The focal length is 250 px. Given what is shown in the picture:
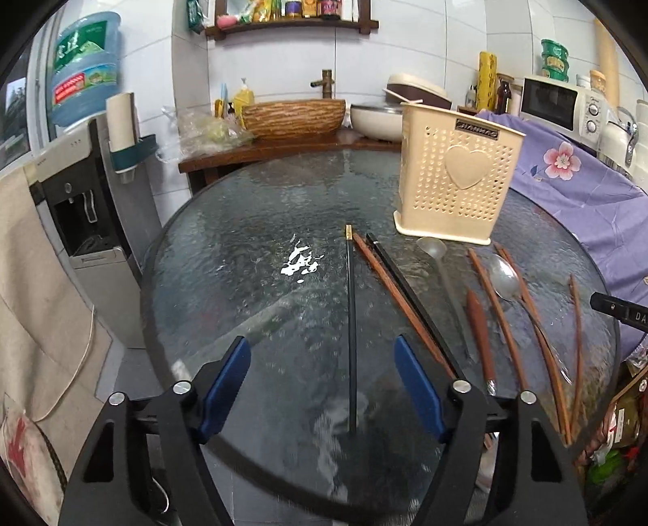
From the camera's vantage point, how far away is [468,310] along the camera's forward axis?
7.42 inches

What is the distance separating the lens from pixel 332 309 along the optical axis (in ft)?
0.669

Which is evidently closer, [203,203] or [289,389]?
[289,389]

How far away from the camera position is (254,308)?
206 millimetres

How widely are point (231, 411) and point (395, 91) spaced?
114.8cm

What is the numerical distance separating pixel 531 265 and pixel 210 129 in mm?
923

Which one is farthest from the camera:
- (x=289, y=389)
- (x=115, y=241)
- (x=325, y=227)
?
(x=115, y=241)

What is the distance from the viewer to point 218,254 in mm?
265

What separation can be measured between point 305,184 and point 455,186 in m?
0.270

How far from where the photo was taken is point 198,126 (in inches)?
25.55

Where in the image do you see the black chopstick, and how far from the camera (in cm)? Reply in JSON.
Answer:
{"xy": [351, 323], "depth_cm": 19.2}

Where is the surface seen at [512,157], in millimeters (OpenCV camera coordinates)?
(208, -127, 193)

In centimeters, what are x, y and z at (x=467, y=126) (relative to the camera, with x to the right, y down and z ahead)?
(14.4, -14.7, 18.7)

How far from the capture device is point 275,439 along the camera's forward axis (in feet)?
0.403

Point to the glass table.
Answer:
(227, 259)

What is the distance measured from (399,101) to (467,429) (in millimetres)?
1048

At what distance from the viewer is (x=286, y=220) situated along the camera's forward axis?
0.321 m

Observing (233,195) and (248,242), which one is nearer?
(248,242)

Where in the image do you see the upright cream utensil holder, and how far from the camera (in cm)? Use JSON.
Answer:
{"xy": [457, 182], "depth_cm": 23.0}

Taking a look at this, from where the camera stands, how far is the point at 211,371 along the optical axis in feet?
0.268

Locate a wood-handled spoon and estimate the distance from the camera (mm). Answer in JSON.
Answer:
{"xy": [478, 336], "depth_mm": 165}

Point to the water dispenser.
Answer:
(81, 194)
